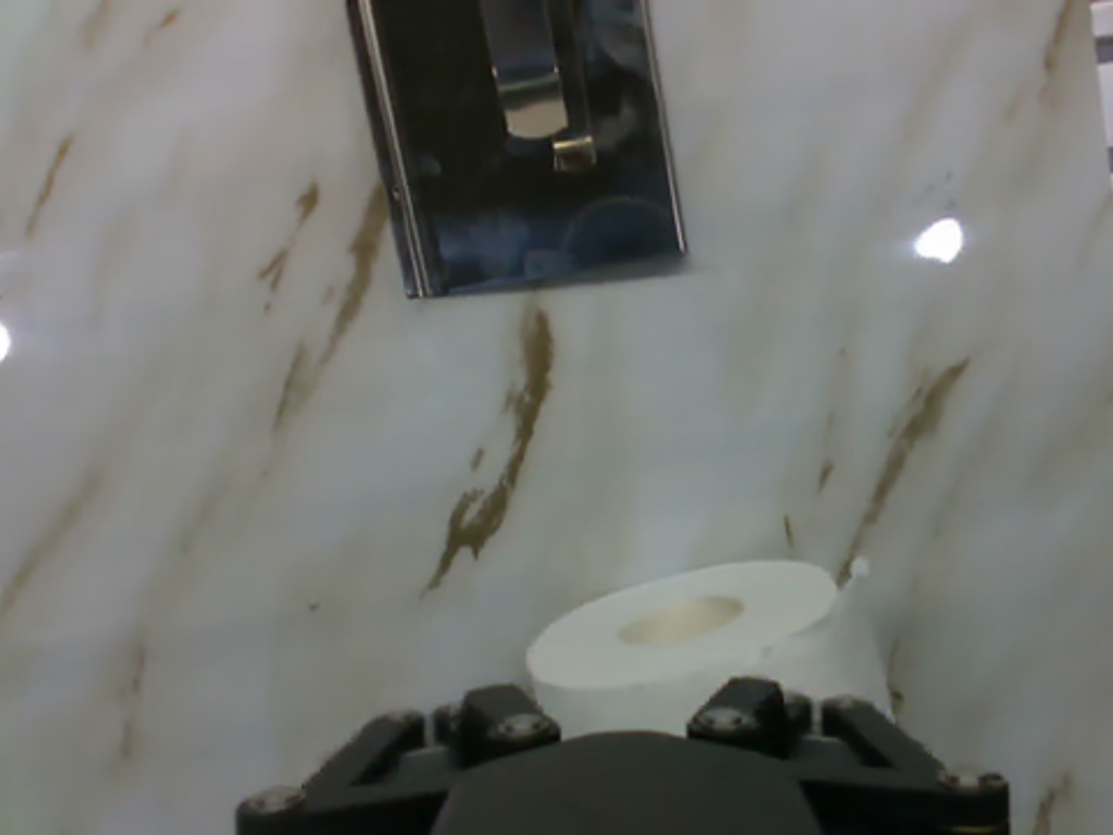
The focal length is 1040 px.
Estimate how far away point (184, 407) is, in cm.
37.4
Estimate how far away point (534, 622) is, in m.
0.389
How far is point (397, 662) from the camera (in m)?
0.388
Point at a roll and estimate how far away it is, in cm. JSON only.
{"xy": [631, 659], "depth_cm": 31.4}
